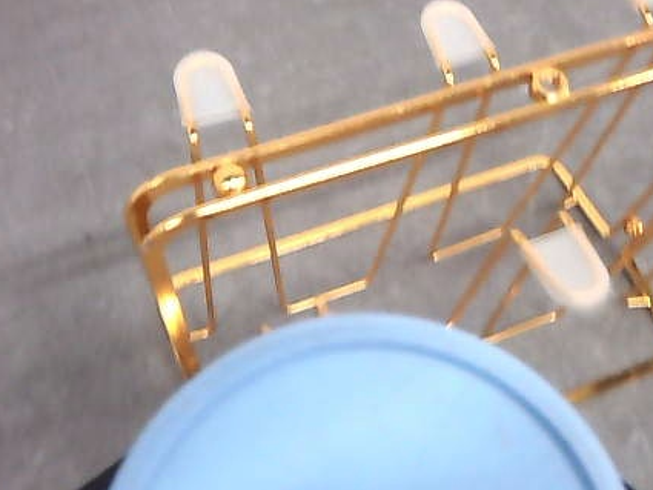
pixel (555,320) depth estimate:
347 mm
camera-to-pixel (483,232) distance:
368 mm
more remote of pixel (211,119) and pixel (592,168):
pixel (592,168)
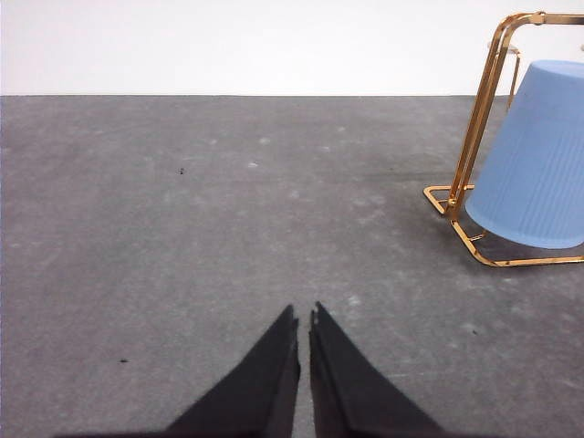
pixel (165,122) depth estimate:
576 mm
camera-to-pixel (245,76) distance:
679 mm
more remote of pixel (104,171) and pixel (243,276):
pixel (104,171)
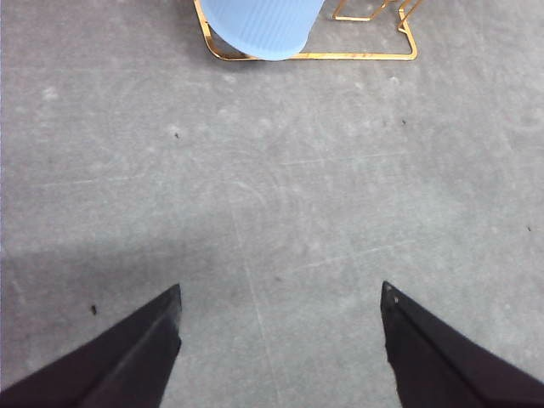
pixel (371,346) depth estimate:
275 mm
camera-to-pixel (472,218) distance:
362 mm
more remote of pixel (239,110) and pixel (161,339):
pixel (239,110)
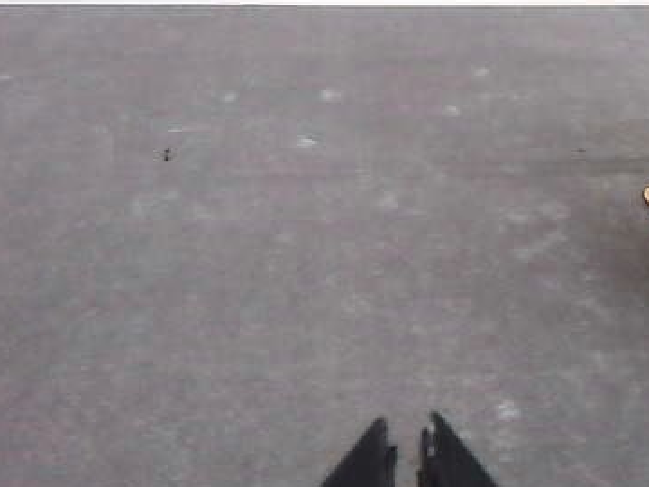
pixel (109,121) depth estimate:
501 mm
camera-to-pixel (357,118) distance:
505 mm
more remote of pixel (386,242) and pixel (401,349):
pixel (386,242)
